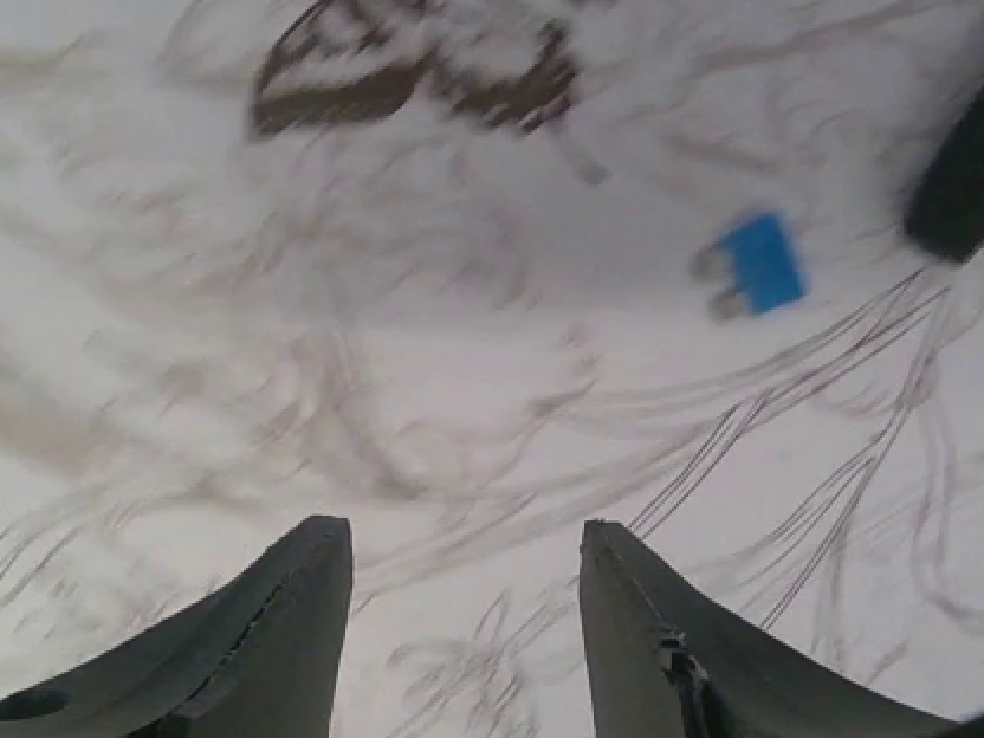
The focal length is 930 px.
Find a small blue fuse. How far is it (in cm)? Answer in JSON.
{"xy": [751, 256], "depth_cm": 18.9}
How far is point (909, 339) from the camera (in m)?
0.200
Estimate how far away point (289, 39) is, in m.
0.165
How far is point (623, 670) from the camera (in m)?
0.111
